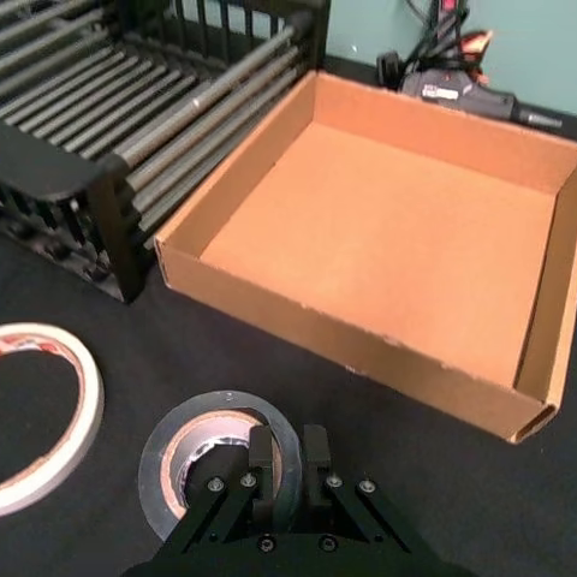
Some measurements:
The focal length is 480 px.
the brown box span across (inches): 8.0
